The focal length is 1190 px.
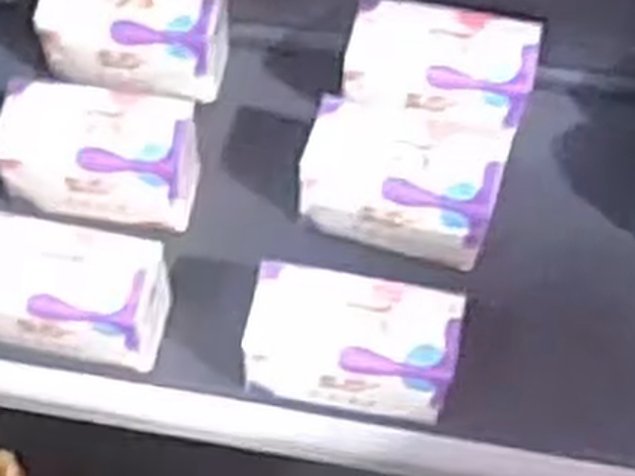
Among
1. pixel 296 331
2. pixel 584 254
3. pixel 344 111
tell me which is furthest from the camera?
pixel 584 254

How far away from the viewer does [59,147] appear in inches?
31.50

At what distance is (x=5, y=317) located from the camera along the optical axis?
29.13 inches

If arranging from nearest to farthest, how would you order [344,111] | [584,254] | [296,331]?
[296,331]
[344,111]
[584,254]

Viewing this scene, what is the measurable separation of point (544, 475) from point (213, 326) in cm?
25.7

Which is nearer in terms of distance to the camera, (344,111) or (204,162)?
(344,111)

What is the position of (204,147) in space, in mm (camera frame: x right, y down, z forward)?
(-85, -68, 894)

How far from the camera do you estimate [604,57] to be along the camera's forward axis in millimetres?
884

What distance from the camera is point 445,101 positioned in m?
0.83

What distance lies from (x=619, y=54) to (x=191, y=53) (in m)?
0.31

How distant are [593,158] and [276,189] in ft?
0.79

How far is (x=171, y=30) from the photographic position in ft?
2.74

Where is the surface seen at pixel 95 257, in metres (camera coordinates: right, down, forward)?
(-0.136, 0.012, 0.721)

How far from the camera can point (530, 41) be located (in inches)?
32.88

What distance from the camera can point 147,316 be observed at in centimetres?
75.5

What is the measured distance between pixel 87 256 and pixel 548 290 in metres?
0.36

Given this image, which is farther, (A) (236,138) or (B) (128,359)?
(A) (236,138)

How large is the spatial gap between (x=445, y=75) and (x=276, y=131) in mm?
144

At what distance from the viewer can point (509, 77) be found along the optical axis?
2.711ft

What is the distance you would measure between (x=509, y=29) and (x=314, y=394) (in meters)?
0.29

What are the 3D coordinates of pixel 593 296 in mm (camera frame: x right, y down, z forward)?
(205, 44, 903)

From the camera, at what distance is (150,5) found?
83.3 cm

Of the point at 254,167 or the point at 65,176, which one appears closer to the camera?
the point at 65,176
